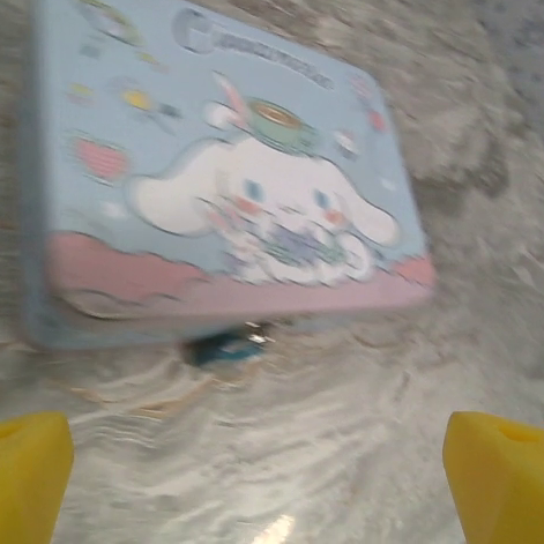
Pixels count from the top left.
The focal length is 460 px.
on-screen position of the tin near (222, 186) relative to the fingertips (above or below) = above
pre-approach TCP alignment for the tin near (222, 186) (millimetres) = 12 to the left, 28 up
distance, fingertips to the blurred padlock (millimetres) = 105
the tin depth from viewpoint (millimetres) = 160
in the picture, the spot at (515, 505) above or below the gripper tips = below
